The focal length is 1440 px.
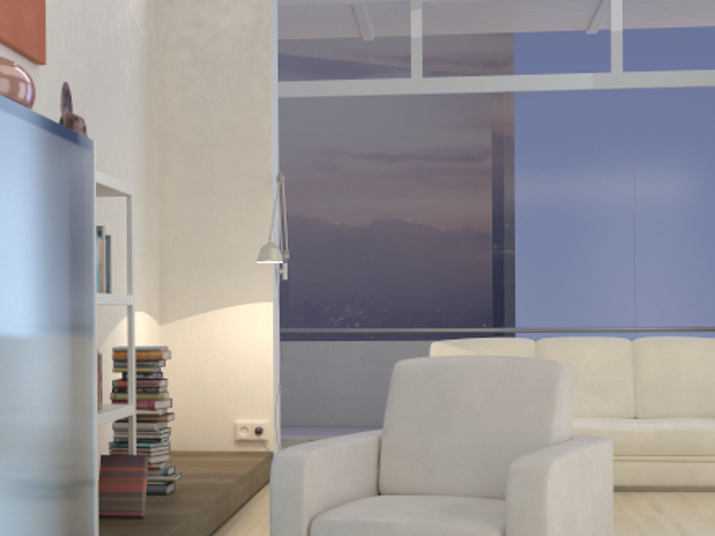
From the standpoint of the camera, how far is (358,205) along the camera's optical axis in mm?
17234

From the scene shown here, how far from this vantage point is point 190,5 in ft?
29.4

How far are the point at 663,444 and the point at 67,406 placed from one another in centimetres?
478

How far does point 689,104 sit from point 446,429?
23.0 ft

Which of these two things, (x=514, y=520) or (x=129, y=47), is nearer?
(x=514, y=520)

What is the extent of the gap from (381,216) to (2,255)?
13944 mm

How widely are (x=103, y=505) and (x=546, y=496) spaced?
7.74 ft

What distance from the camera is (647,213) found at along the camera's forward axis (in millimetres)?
11337

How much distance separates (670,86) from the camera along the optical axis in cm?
1134

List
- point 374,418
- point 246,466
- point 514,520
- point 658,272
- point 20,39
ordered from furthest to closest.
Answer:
point 374,418 → point 658,272 → point 246,466 → point 20,39 → point 514,520

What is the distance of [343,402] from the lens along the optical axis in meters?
12.5

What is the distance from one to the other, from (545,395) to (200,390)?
4331mm

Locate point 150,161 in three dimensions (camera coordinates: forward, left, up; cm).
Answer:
(869, 126, 64)

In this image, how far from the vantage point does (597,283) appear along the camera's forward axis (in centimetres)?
1134

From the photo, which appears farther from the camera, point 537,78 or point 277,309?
point 537,78

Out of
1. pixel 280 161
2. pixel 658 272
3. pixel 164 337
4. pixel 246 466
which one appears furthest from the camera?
pixel 280 161

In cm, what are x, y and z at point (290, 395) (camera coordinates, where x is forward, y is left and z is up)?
(1256, 59, -112)

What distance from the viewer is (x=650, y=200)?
1134 centimetres

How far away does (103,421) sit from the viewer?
5.49 metres

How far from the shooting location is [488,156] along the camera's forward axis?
1847cm

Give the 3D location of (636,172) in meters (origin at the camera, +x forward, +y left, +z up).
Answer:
(11.35, -2.15, 0.73)

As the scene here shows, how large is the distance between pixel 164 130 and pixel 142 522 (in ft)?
12.1
